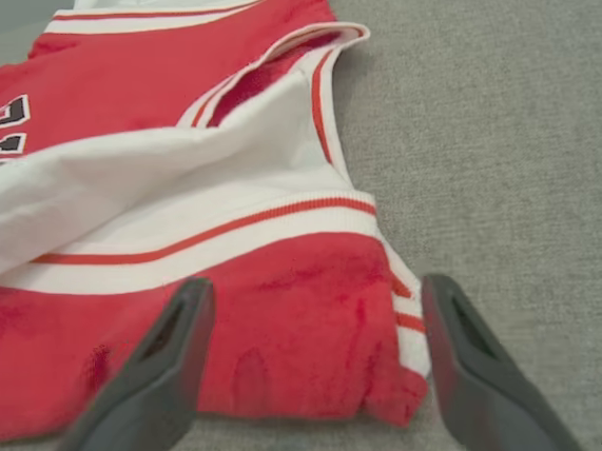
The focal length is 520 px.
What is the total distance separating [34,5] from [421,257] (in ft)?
2.321

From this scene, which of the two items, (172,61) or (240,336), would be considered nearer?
(240,336)

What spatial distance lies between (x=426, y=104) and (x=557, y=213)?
0.217 feet

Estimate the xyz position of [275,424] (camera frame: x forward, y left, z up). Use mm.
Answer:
(131, 6, -51)

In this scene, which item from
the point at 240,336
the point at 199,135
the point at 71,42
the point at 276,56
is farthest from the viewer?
the point at 71,42

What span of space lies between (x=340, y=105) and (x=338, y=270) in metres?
0.096

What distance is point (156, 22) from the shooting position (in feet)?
0.901

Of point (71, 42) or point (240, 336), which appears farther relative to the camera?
point (71, 42)

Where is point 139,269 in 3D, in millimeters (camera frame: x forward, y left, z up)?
(152, 47, -13)

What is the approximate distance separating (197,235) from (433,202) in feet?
0.241

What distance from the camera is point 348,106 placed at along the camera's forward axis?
20.5 cm

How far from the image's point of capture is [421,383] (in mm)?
121

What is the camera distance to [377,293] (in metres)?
0.125

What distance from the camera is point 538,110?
0.180m

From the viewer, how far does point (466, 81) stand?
7.82 inches

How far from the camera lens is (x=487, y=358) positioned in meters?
0.082

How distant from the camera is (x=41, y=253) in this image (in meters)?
0.161

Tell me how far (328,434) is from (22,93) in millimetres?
212

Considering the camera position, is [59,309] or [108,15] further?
[108,15]

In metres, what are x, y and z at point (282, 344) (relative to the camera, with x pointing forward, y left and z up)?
(0.125, 0.004, -0.029)

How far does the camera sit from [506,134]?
0.176 metres

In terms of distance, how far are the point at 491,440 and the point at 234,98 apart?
0.159m

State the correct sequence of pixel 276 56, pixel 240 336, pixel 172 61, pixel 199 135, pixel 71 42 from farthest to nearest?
pixel 71 42 → pixel 172 61 → pixel 276 56 → pixel 199 135 → pixel 240 336
